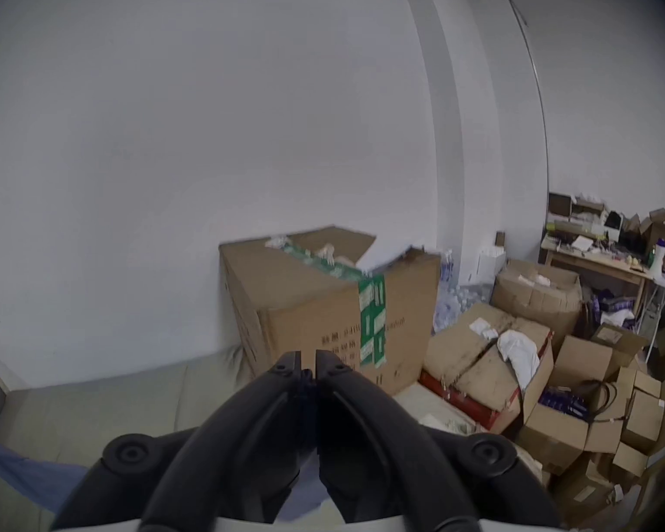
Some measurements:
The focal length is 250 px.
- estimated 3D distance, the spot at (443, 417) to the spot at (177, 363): 1085mm.
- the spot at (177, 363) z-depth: 910mm.
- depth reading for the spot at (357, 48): 982mm.
